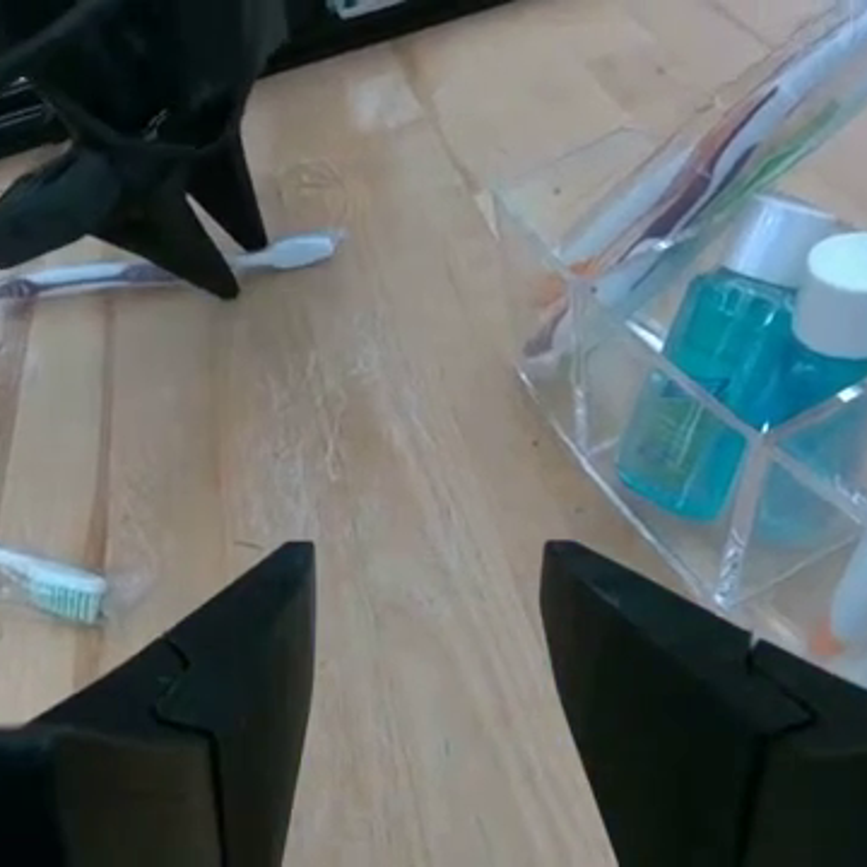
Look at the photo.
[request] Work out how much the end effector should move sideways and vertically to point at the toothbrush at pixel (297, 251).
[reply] Left by 38 millimetres, then up by 7 millimetres
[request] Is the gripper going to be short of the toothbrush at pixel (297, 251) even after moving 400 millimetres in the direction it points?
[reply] No
